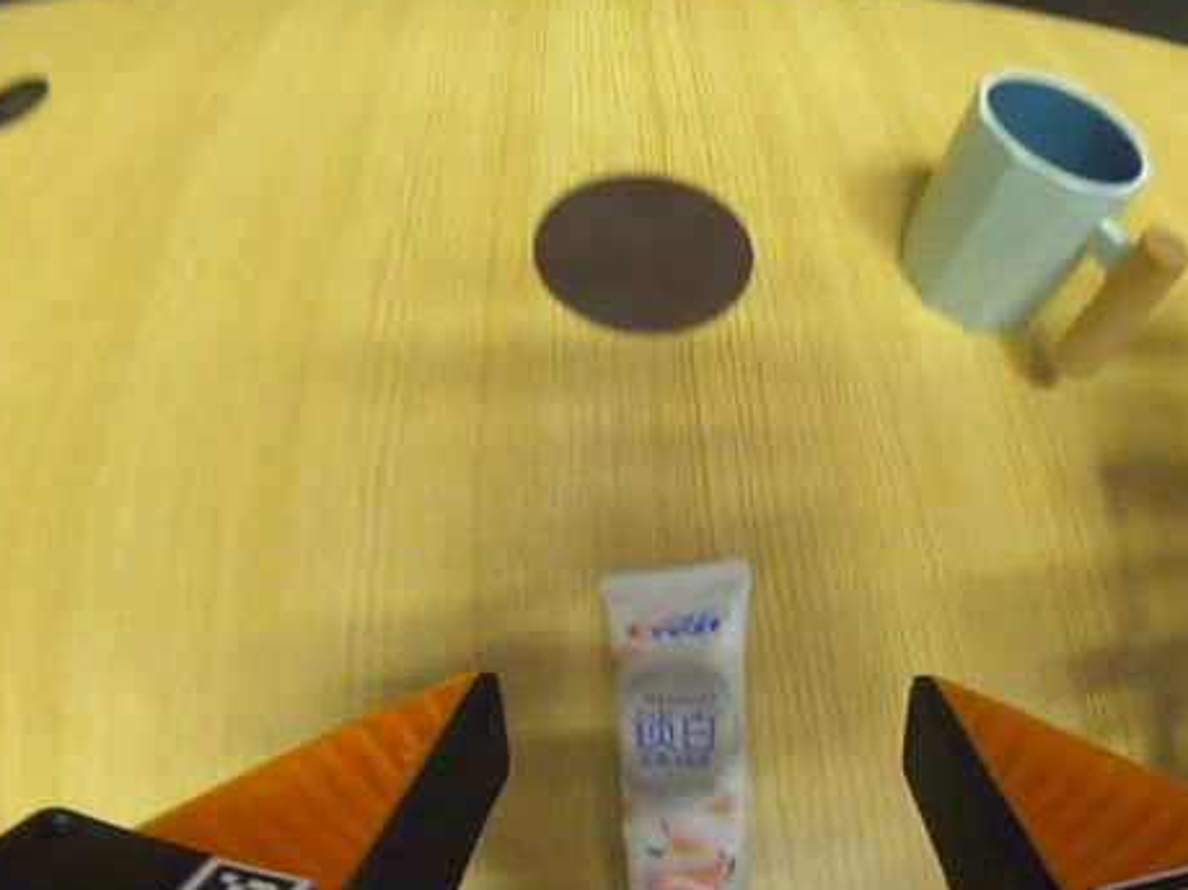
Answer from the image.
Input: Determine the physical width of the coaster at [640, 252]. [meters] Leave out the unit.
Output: 0.087
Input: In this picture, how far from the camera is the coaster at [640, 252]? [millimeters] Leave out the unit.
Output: 322
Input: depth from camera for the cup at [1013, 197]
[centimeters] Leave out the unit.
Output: 27.0
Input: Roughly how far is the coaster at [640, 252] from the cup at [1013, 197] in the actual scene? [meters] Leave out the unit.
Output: 0.143
